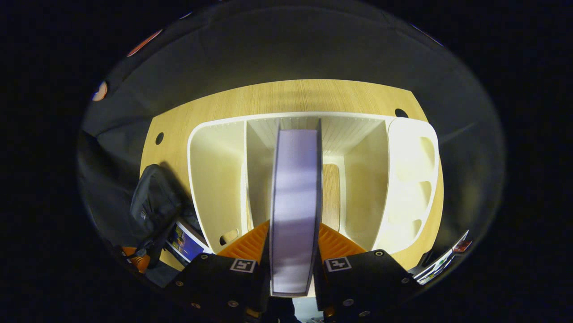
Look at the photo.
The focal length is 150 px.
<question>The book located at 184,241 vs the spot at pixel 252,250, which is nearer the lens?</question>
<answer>spot at pixel 252,250</answer>
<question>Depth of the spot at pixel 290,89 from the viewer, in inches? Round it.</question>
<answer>14</answer>
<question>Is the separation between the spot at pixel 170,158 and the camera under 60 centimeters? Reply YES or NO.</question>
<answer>YES</answer>
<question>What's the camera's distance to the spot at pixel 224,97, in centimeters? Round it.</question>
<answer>37</answer>
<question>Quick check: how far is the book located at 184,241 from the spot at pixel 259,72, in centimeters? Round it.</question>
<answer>55</answer>
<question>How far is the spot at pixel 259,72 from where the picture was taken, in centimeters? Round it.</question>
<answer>29</answer>
